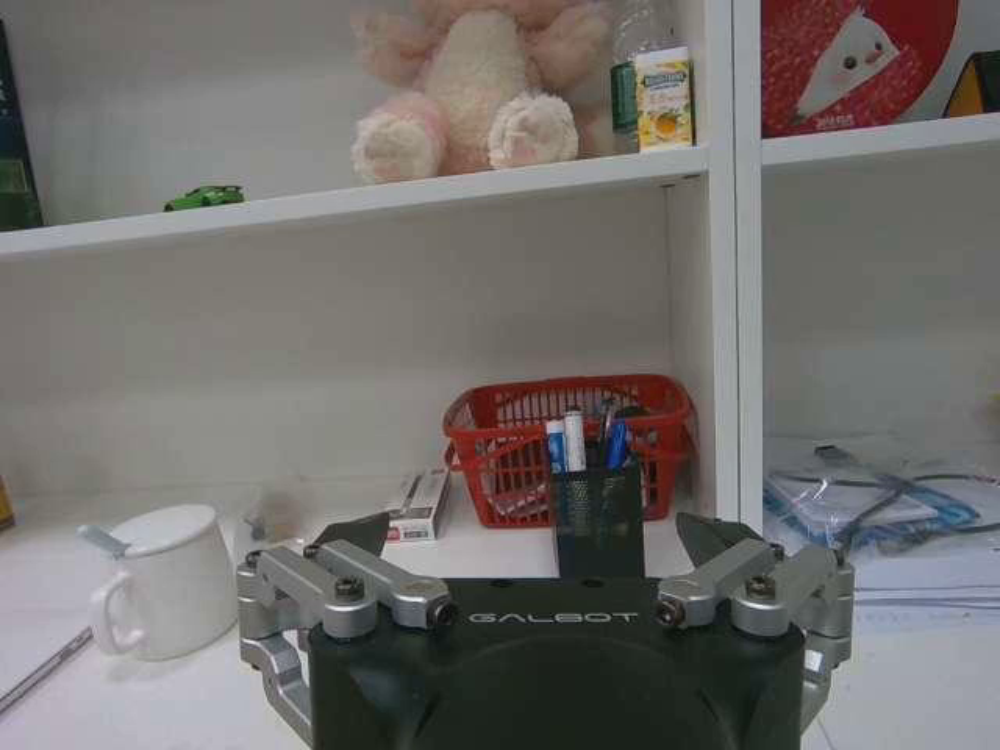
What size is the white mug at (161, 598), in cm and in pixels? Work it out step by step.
True size ≈ 11.7 cm
Edges: (138, 517), (178, 655)
Apparent size = √((178 - 138)² + (655 - 517)²) = 144 px
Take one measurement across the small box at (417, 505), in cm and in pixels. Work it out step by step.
True size ≈ 6.2 cm
Edges: (388, 505), (444, 505)
Apparent size = 444 - 388 = 56 px
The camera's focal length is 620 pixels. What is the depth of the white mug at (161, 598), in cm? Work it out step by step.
Distance from the camera = focal length × true size / apparent size = 620 × 11.7 / 144 = 50.4 cm
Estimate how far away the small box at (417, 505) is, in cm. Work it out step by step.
Distance from the camera = focal length × true size / apparent size = 620 × 6.2 / 56 = 68.6 cm
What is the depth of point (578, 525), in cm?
49.9
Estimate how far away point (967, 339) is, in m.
0.692
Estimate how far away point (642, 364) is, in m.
0.740
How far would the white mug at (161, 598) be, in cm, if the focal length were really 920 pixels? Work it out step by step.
Distance from the camera = focal length × true size / apparent size = 920 × 11.7 / 144 = 74.8 cm
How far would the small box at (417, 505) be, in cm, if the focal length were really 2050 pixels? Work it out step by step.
Distance from the camera = focal length × true size / apparent size = 2050 × 6.2 / 56 = 227.0 cm
